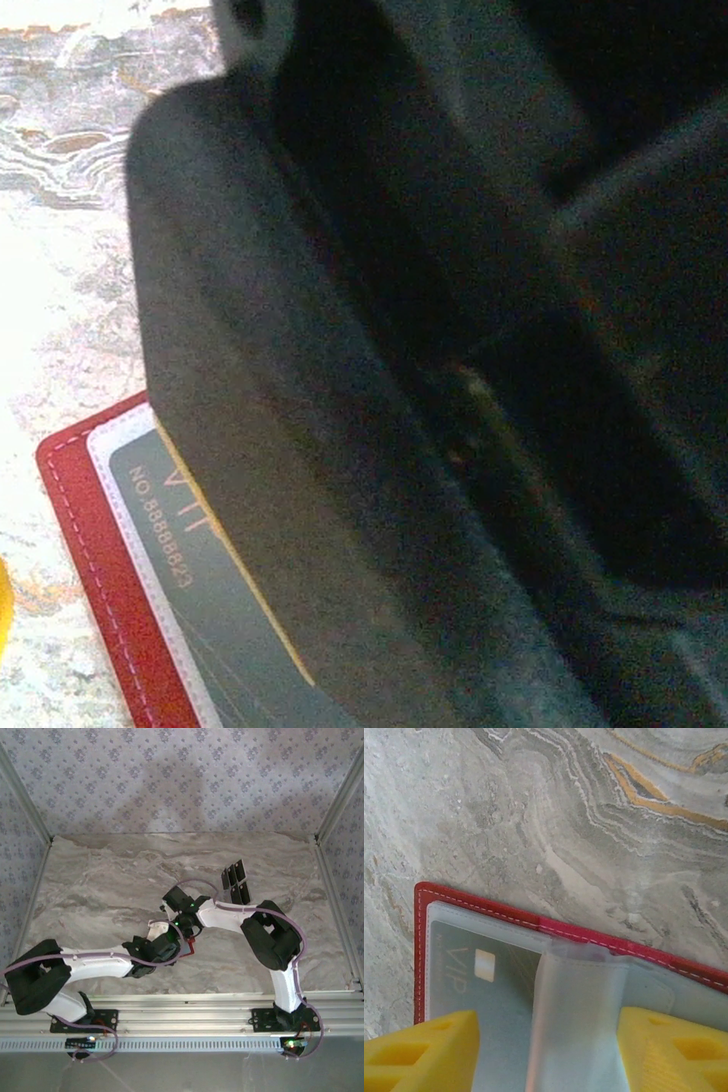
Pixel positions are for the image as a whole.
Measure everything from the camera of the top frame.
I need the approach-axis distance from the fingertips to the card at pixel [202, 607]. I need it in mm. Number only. 12
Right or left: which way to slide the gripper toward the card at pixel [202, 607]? left
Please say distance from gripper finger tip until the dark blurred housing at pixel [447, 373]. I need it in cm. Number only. 6.7
